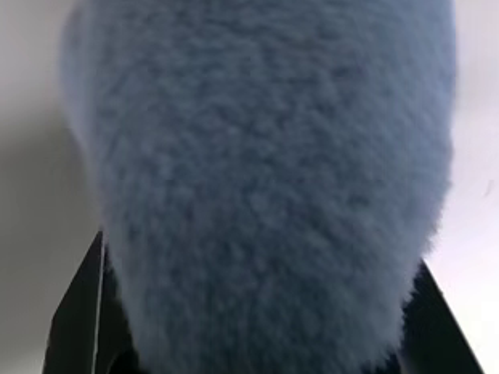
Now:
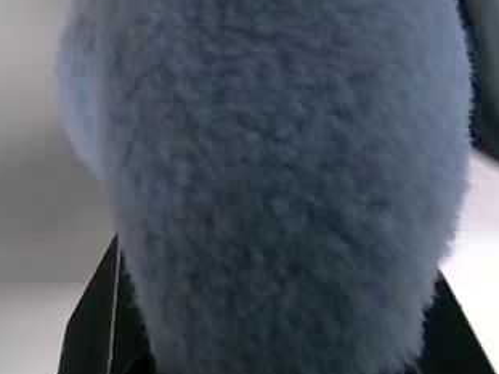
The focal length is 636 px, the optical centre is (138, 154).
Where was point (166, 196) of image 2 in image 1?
moved
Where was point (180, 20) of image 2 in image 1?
moved
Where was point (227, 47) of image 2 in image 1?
moved
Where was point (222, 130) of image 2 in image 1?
moved
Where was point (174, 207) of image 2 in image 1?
moved
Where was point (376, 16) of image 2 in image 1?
moved
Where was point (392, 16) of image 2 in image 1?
moved
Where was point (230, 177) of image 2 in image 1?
moved
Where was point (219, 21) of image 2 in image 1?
moved
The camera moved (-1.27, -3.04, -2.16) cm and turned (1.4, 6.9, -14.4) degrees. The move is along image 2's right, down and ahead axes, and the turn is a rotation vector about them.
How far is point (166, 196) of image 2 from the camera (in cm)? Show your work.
Match in image 1: it moved, so can't triangulate
Estimated depth ~ 5.6 cm
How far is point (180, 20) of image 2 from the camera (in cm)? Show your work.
Match in image 1: it moved, so can't triangulate
Estimated depth ~ 5.8 cm
